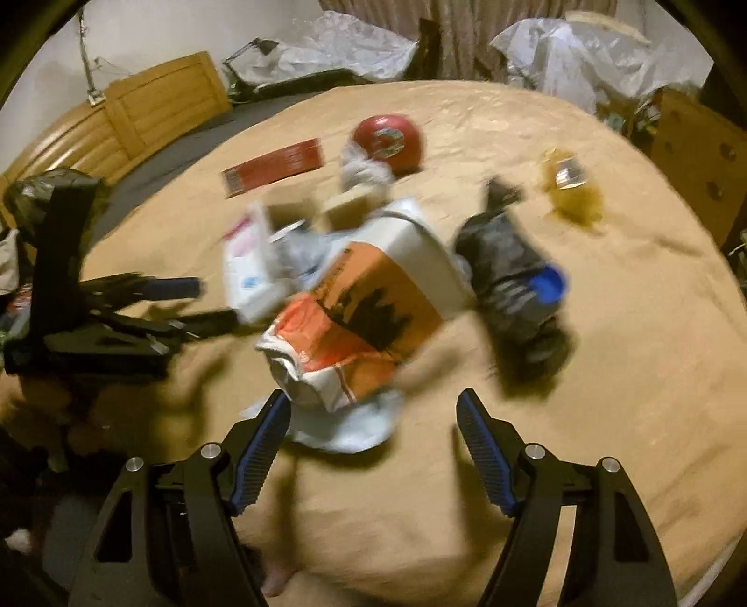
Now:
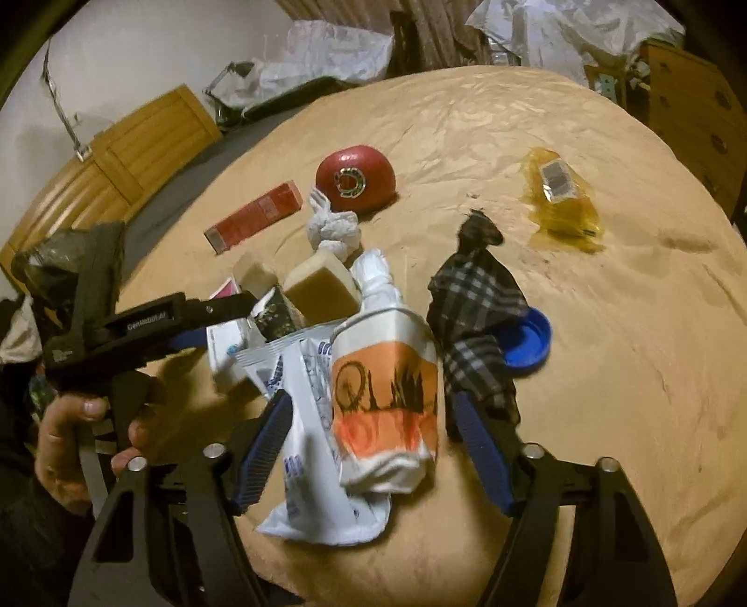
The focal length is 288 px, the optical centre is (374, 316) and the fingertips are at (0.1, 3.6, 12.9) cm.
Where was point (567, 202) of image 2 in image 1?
[581, 188]
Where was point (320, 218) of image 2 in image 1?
[356, 165]
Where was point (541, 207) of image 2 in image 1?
[553, 195]
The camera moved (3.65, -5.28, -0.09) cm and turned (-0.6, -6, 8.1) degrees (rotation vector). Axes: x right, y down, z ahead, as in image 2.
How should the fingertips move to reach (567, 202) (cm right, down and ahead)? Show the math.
Match in image 1: (581, 188)
Lens distortion: too large to triangulate
Depth by eye ≈ 16.0 cm
Right of the camera ≈ 14.0 cm
Down from the camera ≈ -8.2 cm
From the fingertips = (right, down, depth) - fingertips = (14.0, -8.2, 16.0) - (0.1, 3.6, 12.9) = (13.9, -11.8, 3.1) cm
Is that point where the fingertips would close? no
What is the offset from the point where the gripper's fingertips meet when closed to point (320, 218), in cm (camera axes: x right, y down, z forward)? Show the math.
Match in image 1: (356, 165)
Lens distortion: too large to triangulate
Depth by eye ≈ 22.9 cm
Right of the camera ≈ -4.5 cm
Down from the camera ≈ -8.2 cm
From the fingertips = (right, down, depth) - fingertips = (-4.5, -8.2, 22.9) - (0.1, 3.6, 12.9) = (-4.6, -11.8, 10.0) cm
Is that point where the fingertips would close? no
